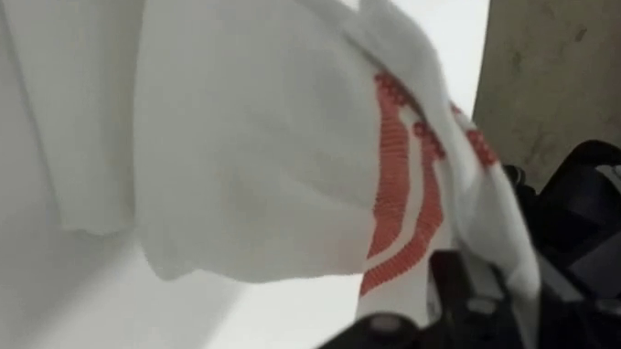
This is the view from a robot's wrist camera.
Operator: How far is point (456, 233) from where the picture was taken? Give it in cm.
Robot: 16.2 cm
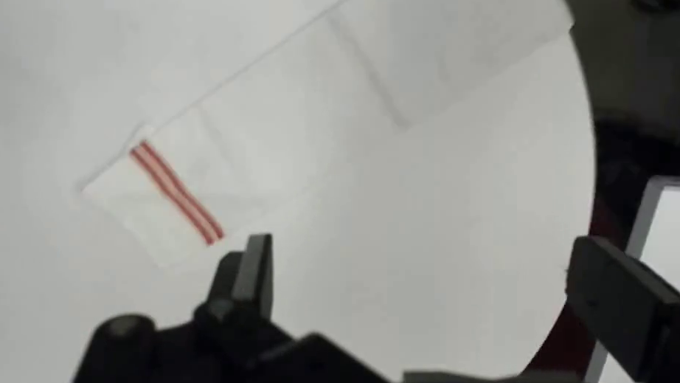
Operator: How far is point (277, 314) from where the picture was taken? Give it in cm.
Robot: 64.8 cm
